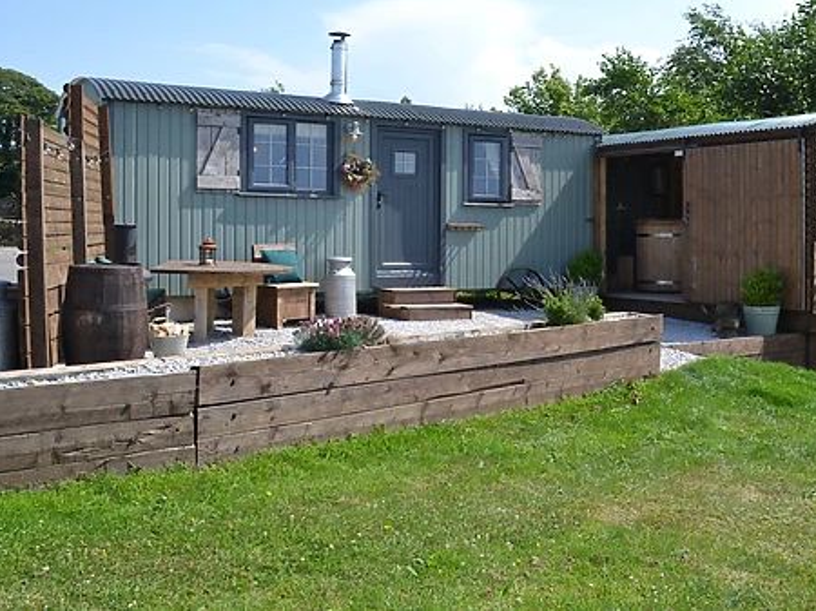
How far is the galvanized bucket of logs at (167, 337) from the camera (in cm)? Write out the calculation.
Opposite edges: (149, 339), (188, 339)
Actual size ≈ 26.8 cm
Size in the image = 188 − 149 = 39 px
Focal length ≈ 1000 px
Distance from the camera = focal length × actual size ÷ size in the image = 1000 × 26.8 ÷ 39 = 687.2 cm
